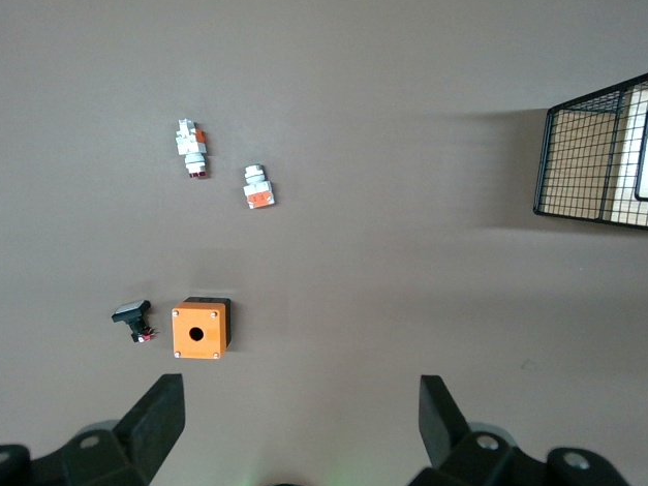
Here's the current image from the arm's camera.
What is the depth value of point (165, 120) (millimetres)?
Approx. 609 mm

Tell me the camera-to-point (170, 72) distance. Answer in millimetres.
Approx. 598 mm

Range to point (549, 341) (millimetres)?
Approx. 638 mm

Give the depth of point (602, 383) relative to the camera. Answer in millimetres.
Approx. 644 mm

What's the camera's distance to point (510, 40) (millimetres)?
Approx. 577 mm

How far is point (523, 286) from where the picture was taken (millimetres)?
Approx. 627 mm

